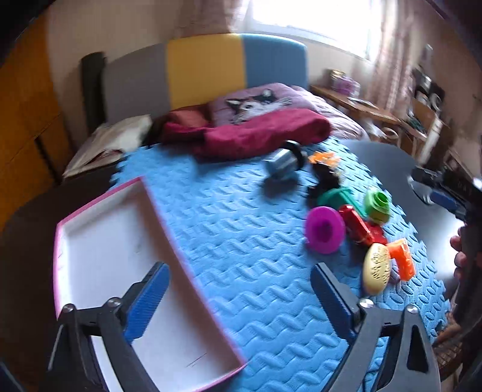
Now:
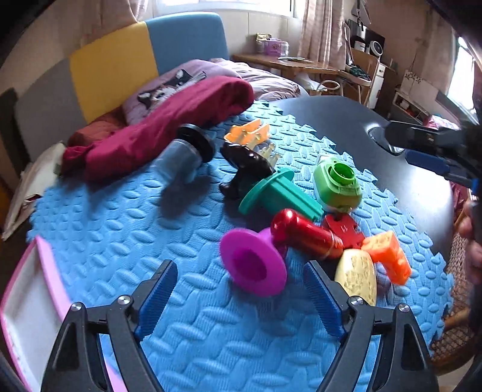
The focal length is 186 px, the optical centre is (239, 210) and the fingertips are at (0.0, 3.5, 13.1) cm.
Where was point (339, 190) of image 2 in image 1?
[377, 208]
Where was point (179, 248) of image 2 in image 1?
[274, 215]
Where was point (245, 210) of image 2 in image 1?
[320, 203]
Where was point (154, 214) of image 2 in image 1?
[259, 191]
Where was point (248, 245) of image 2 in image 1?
[326, 217]
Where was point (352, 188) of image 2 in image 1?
[385, 208]
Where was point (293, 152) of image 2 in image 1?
[352, 181]
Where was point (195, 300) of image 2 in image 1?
[280, 248]
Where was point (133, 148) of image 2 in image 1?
[243, 143]
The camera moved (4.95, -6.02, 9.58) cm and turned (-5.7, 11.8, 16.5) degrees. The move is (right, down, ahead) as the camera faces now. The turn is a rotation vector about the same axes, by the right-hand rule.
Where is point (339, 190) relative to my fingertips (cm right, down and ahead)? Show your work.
Match in image 1: (377, 208)
Lens distortion: too large to triangulate
Depth by eye ≈ 16.1 cm
Right of the camera ≈ 9.7 cm
Down from the camera ≈ -1.9 cm
Offset = (right, down, depth) - fingertips = (9.7, -1.9, 16.1) - (0.0, 3.5, 13.1) = (9.7, -5.4, 3.0) cm
Between the fingers? no
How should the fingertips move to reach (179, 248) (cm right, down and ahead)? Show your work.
Match in image 1: (274, 215)
Lens distortion: small
With the camera's turn undone = (274, 215) rotated by (5.7, -11.8, -16.5) degrees = (233, 192)
Parallax in y = 192 - 248 = -56 px
Pixels from centre = 192 - 210 = -18 px
Depth = (focal length × move down - pixels from centre × move ahead) / parallax = (186 × (-6.02) - (-18) × 9.58) / (-56) = (-1119.72 - (-172.44)) / (-56) = -947.28 / (-56) = 16.9 cm
Right of the camera ≈ -5.8 cm
Down from the camera ≈ 3.6 cm
Offset = (right, down, depth) - fingertips = (-5.8, 3.6, 16.9) - (0.0, 3.5, 13.1) = (-5.8, 0.1, 3.8) cm
Between the fingers? no
